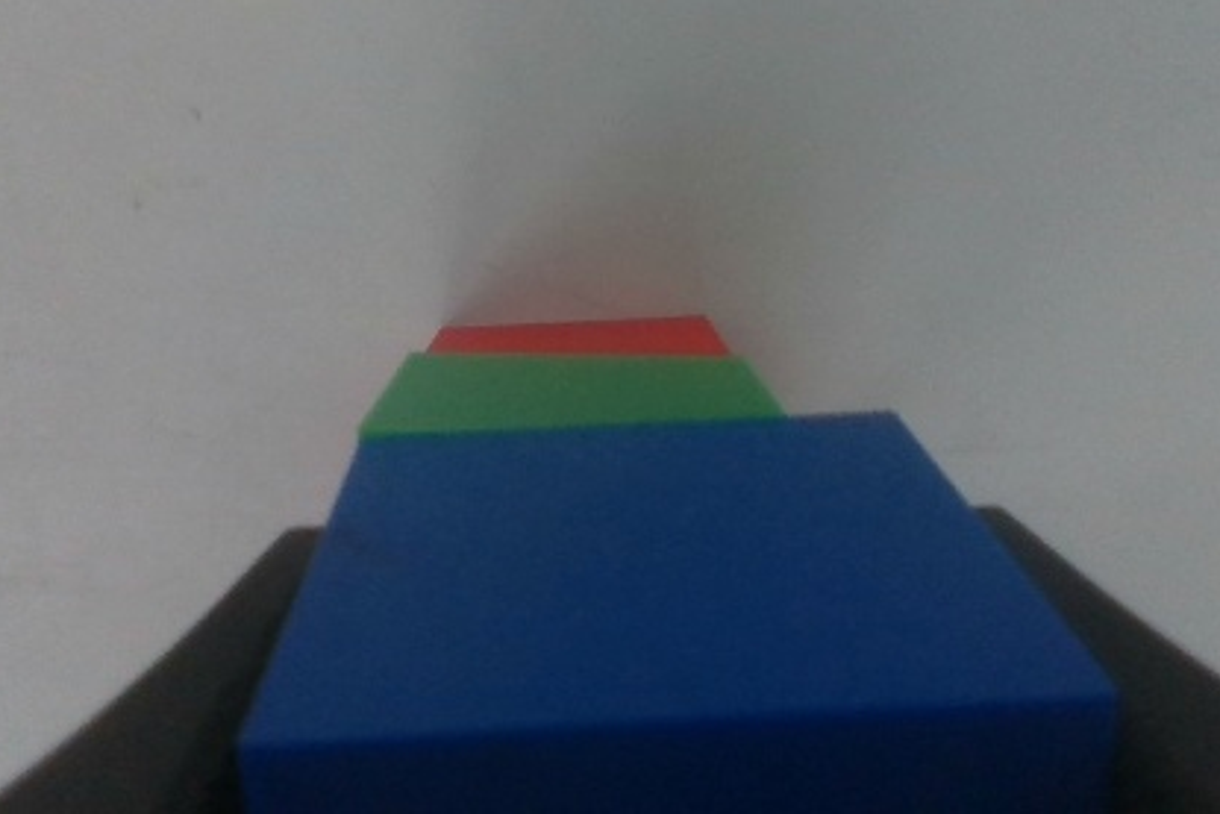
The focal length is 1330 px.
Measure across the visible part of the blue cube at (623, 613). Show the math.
True size: about 5.6 cm
Endpoints: (291, 615), (1050, 612)
Apparent size = sqrt((1050 - 291)^2 + (615 - 612)^2) = 759 px
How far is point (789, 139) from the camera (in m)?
0.25
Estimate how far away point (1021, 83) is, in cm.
25.5
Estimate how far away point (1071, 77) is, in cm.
25.5
